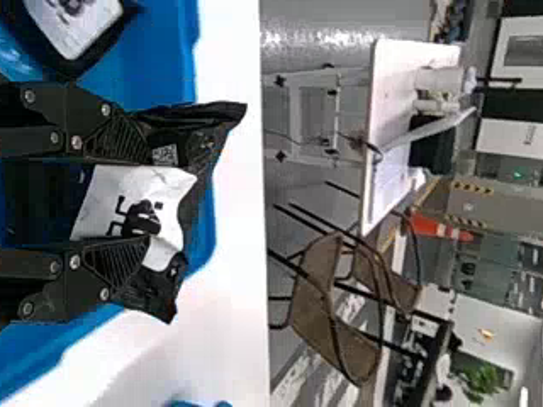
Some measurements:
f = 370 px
Question: Looking at this photo, is the point at x=399, y=126 or the point at x=435, y=33 farther from where the picture was taken?
Options: the point at x=399, y=126 | the point at x=435, y=33
Answer: the point at x=435, y=33

Question: I want to know how far the point at x=17, y=65 is from the camera.
Options: 0.2 feet | 0.4 feet | 1.5 feet | 0.8 feet
Answer: 0.8 feet

Question: Could you work out the distance between the point at x=363, y=178 and the point at x=358, y=307?
Options: 15.7 feet | 10.5 feet
Answer: 10.5 feet

Question: How far is the point at x=302, y=60 from where the picture was taken?
Options: 3.5 feet | 24.6 feet | 12.8 feet | 6.7 feet
Answer: 6.7 feet

Question: Which one is deeper in the image, the point at x=363, y=178 or the point at x=36, y=43?
Options: the point at x=36, y=43 | the point at x=363, y=178
Answer: the point at x=363, y=178

Question: need distance the point at x=435, y=33 to the point at x=399, y=126
Options: 25.1 feet | 11.8 feet
Answer: 11.8 feet

Question: Give me the range from the camera to the point at x=358, y=307.
Options: 13.2 feet | 7.7 feet | 22.6 feet
Answer: 13.2 feet

